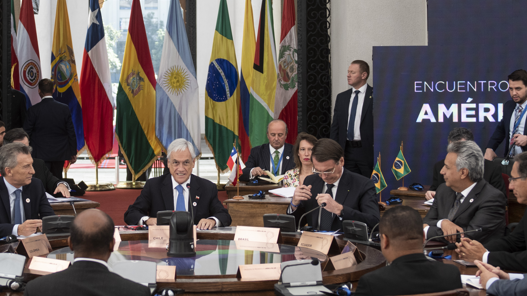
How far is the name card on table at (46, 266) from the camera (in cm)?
387.5
